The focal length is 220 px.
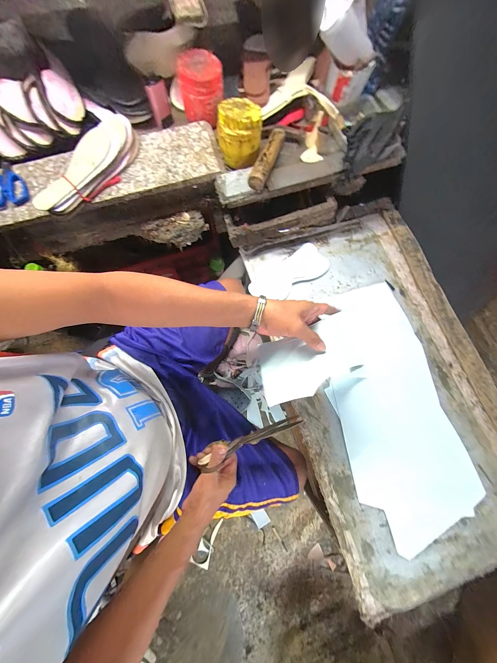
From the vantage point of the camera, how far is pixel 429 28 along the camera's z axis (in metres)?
0.500

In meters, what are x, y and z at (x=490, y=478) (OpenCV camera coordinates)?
(0.565, 0.344, 0.527)

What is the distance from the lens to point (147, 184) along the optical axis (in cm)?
50.0

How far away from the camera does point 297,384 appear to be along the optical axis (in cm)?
38.5

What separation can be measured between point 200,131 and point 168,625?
1.551 metres

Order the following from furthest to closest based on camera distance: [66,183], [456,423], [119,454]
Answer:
[456,423] > [66,183] > [119,454]

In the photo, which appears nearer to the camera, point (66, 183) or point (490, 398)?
point (66, 183)

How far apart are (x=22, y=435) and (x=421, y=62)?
1051 millimetres

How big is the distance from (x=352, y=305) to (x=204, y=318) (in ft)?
1.468

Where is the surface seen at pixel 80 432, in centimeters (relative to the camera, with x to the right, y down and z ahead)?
(-22.3, 13.4, 29.8)

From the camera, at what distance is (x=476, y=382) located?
587 mm

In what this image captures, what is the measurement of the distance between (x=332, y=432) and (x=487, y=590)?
1.103 meters

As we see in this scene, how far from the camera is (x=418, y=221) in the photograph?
91.2 centimetres

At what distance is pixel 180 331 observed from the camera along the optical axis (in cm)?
51.7

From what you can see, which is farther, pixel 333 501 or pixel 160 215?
pixel 160 215

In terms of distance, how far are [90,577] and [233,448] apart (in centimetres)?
25.8

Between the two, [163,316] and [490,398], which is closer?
[163,316]

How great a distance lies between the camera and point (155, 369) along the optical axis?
1.603 ft

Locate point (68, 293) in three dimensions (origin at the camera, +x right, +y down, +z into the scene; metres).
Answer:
(-0.215, -0.045, 0.266)

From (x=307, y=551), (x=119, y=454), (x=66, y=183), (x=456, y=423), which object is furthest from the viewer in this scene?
(x=307, y=551)

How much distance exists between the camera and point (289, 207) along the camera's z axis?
665 millimetres

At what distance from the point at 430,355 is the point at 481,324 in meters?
0.852

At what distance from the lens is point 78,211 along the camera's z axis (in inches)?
19.75
